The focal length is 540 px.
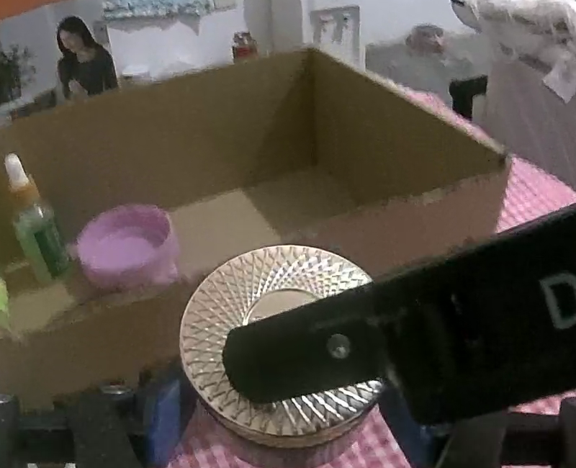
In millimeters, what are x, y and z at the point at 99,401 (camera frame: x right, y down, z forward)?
(-36, 32, 95)

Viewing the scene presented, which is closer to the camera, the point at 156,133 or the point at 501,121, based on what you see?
the point at 156,133

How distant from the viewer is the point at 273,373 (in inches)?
4.24

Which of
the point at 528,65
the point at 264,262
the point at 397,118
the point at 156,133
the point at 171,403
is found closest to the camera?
the point at 171,403

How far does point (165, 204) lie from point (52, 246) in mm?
102

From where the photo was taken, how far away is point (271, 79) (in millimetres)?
409

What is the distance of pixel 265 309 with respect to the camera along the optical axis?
0.439 ft

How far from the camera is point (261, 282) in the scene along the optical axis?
139mm

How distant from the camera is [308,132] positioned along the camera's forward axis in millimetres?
448

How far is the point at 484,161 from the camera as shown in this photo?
0.879ft

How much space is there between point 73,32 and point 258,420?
1.14 metres

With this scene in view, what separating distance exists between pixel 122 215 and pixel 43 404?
0.700ft

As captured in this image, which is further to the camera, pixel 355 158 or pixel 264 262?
pixel 355 158

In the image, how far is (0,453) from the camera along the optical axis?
0.231ft

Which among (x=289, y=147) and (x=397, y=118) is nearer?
(x=397, y=118)

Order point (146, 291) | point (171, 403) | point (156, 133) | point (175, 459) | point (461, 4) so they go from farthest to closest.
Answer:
point (461, 4) → point (156, 133) → point (175, 459) → point (146, 291) → point (171, 403)

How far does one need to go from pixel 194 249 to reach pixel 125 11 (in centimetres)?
149.8

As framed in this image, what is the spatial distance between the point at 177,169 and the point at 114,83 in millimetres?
861

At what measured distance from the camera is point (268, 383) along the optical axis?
0.359 feet

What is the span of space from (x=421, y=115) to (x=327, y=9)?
4.906 ft

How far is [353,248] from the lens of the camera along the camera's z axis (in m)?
0.24

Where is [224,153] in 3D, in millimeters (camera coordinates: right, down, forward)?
(-51, -64, 425)

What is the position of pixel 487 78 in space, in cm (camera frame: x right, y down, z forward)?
(34.4, -26.8, 85.8)
